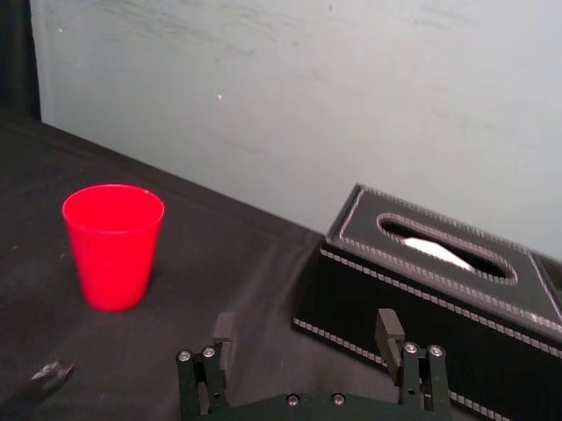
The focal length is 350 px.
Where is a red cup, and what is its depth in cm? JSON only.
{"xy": [112, 246], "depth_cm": 22.1}
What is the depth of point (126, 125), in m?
0.805
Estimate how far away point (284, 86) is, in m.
0.658
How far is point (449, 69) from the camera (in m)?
0.565
